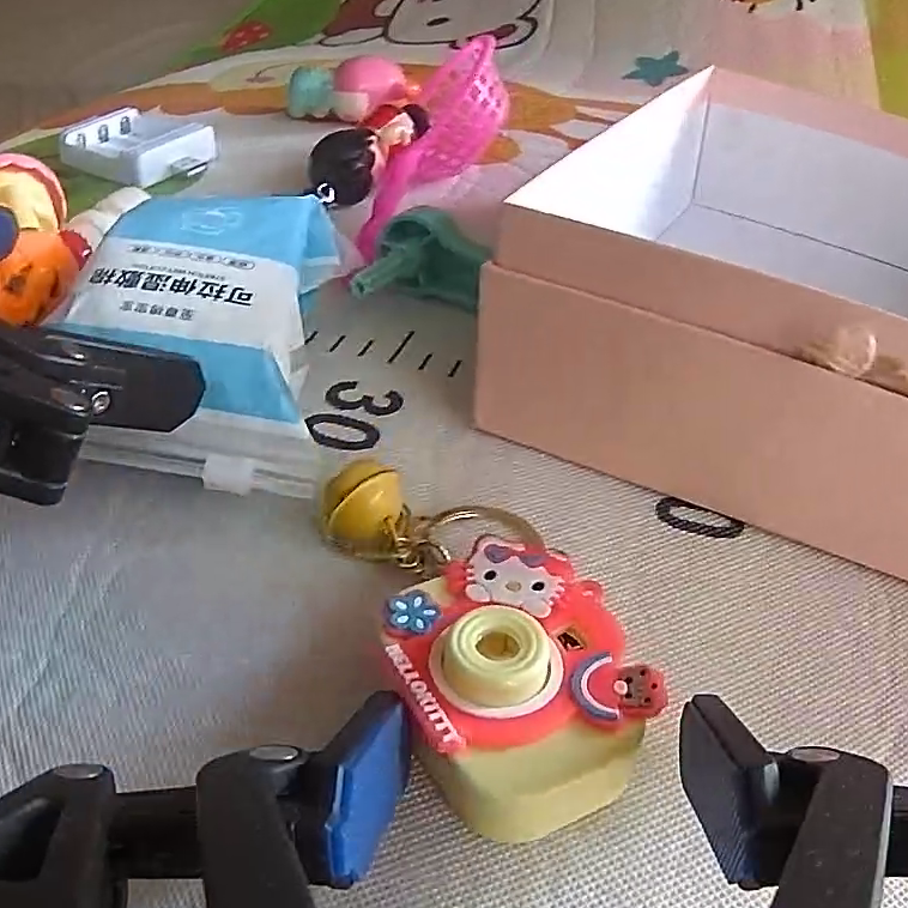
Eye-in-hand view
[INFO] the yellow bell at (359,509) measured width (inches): 0.8
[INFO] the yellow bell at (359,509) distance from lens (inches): 8.1
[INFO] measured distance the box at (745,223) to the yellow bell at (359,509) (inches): 9.7
